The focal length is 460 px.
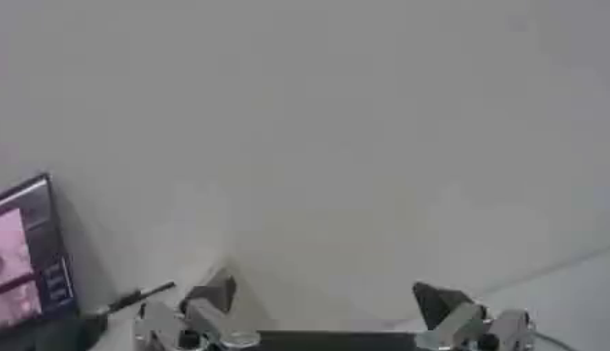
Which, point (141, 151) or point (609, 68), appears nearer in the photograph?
point (609, 68)

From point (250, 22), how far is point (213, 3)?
2.57 inches

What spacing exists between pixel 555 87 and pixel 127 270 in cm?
72.5

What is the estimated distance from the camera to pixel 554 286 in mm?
614

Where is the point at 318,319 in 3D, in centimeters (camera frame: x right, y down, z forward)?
(2.1, 23.5, 74.0)

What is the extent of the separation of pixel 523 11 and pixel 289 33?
325 mm

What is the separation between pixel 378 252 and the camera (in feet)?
2.30

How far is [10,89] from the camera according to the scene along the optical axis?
30.24 inches

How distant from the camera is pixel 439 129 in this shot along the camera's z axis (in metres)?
0.66

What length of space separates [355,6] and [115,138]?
1.430 ft

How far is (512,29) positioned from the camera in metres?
0.62

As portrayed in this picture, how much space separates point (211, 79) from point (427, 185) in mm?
364

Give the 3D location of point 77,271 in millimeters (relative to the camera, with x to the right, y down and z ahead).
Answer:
(-399, 169, 794)

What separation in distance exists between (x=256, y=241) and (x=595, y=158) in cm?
50.9

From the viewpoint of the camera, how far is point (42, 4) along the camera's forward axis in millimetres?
736

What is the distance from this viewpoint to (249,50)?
68.7 cm

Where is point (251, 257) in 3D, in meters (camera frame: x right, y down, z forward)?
(-0.086, 0.133, 0.739)

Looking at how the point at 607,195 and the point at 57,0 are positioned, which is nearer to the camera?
the point at 607,195

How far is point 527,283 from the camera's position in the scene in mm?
652

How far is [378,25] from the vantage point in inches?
25.53

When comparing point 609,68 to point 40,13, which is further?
point 40,13
